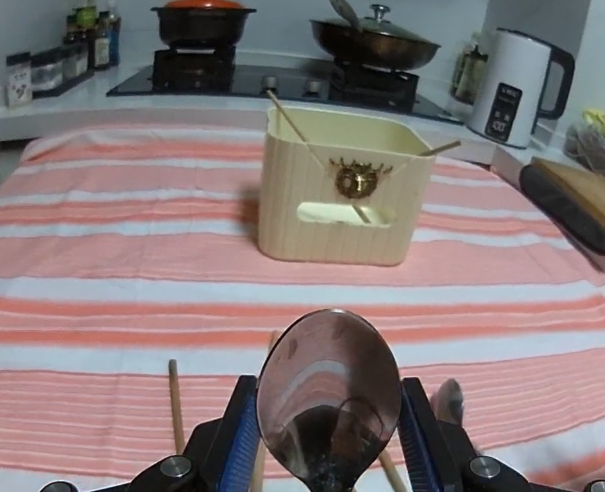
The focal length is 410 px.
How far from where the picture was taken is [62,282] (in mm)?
336

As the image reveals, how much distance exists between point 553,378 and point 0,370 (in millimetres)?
467

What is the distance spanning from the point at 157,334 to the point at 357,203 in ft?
0.698

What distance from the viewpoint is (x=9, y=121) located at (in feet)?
2.003

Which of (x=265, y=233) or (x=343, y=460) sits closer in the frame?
(x=343, y=460)

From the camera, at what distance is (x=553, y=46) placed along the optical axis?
0.660m

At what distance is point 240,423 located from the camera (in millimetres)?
97

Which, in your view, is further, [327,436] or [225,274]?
[225,274]

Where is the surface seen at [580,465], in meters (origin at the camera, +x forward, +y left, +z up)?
(0.229, -0.213, -0.165)

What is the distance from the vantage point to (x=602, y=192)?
1.876 ft

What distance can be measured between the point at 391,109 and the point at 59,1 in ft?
2.959

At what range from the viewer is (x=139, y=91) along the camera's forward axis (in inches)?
28.79

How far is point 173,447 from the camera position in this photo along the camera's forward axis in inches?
8.92

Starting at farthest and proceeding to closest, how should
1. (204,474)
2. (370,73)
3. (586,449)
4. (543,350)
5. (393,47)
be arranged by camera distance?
1. (370,73)
2. (393,47)
3. (543,350)
4. (586,449)
5. (204,474)

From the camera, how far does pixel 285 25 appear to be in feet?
3.681

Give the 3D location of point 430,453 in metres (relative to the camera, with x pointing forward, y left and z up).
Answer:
(0.081, -0.029, -0.046)

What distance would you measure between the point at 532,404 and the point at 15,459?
0.389m

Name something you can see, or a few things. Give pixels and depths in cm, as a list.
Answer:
- desk [65,309]: 31.0 cm
- steel spoon [328,403]: 11.0 cm
